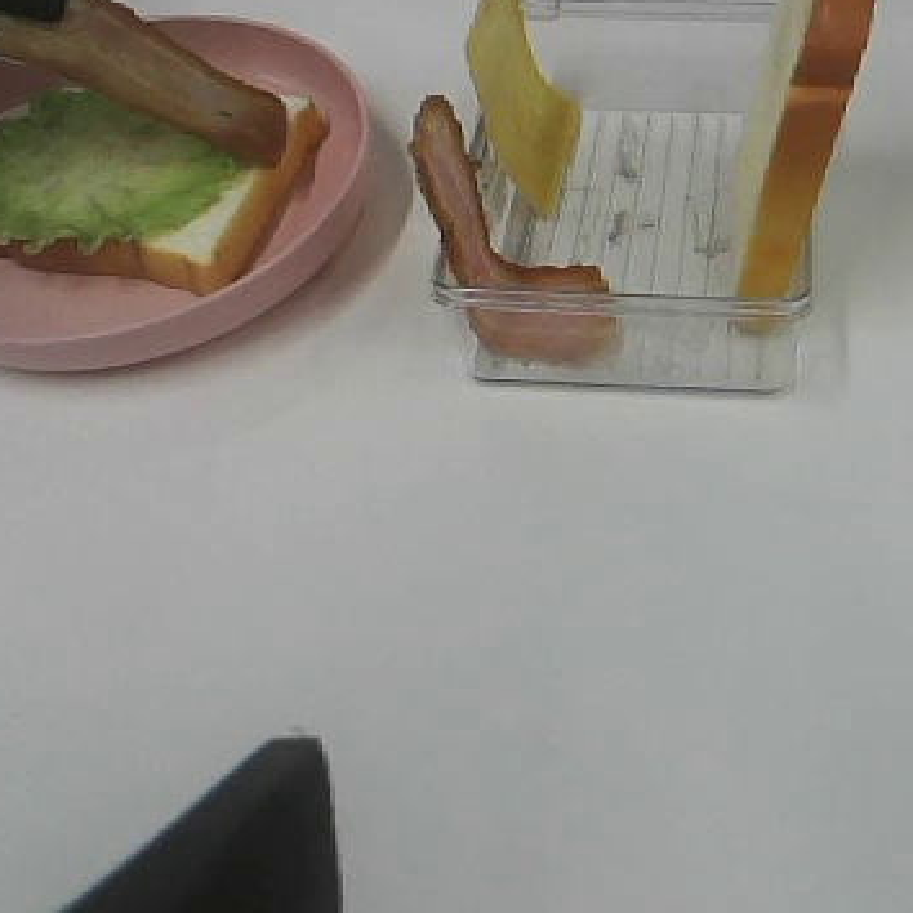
**Question:** Where does the bread slice at pixel x=826, y=9 sit laterally compared with the fingertips (cm)? Round it.
**Answer:** right: 6 centimetres

**Question:** Would you say the end effector should go up or down, in its camera view, to point directly at the bread slice at pixel x=826, y=9?
**Answer:** up

**Question:** Give me the depth of the bread slice at pixel x=826, y=9. Report lengths in cm. Round it.
**Answer:** 40 centimetres

